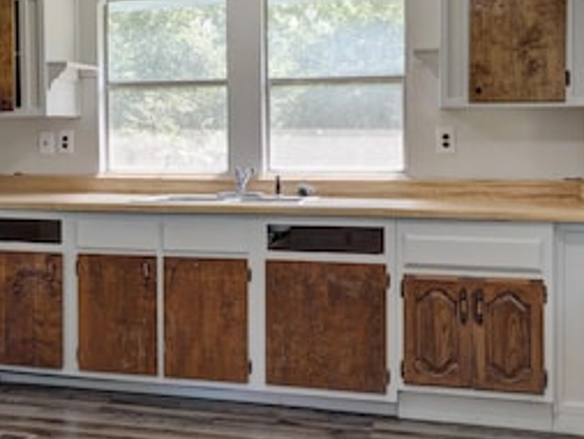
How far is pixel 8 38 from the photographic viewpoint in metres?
3.92

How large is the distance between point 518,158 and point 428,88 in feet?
2.00

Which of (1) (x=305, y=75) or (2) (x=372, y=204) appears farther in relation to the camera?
(1) (x=305, y=75)

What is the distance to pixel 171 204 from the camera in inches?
135

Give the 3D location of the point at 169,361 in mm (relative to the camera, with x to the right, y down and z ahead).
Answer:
(-608, 693, 3500)

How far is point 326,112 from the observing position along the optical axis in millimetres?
3955

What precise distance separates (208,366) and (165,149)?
4.67 ft

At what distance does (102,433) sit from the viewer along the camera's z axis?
3135 millimetres

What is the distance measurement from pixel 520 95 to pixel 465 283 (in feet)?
3.10

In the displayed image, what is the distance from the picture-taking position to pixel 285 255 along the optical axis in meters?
3.32

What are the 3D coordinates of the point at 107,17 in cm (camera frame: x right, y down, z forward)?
(-115, -127, 422)

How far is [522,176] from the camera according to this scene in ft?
12.1

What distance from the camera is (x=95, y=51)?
419 cm

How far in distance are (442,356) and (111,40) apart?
107 inches

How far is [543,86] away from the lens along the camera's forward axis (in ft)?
10.7

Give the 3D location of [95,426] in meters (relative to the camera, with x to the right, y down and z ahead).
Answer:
(-0.89, 0.92, 3.21)

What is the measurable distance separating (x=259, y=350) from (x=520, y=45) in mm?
1930

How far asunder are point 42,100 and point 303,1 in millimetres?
1610

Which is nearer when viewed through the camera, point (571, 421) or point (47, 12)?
point (571, 421)

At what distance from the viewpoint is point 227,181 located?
4029mm

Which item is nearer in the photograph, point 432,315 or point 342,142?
point 432,315
